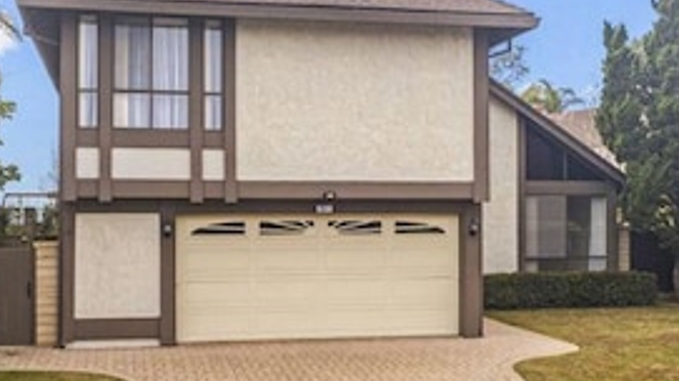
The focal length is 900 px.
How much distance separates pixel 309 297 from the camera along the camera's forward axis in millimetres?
15461

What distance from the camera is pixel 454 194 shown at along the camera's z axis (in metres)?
15.4

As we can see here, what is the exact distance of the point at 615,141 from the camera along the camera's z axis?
21420 millimetres

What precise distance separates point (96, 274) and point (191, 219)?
1.77 meters

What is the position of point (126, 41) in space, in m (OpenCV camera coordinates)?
(-3.41, -2.39, 14.36)

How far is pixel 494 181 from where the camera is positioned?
2078 centimetres

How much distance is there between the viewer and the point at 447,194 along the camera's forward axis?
15368mm

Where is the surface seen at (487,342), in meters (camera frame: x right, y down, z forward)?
(2.49, 2.56, 15.21)

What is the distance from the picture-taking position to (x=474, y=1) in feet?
50.5

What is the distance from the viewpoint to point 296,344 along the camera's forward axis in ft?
48.8

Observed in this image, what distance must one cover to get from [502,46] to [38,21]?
332 inches

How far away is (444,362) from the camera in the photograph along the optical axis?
1332 cm

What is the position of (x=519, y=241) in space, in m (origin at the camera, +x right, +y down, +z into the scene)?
(4.17, 1.19, 20.88)

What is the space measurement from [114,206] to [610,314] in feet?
35.1

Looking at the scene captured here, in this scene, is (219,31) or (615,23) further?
(615,23)

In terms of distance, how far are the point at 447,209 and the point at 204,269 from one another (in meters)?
4.36

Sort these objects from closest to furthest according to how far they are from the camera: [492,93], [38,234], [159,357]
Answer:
[159,357] < [38,234] < [492,93]

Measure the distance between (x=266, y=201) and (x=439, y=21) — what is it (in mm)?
4140

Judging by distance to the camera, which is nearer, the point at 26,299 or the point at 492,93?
the point at 26,299

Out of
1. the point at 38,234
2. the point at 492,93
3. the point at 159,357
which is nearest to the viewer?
the point at 159,357

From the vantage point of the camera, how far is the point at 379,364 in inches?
516

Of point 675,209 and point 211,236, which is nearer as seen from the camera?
point 211,236

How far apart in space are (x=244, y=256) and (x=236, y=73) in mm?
3089
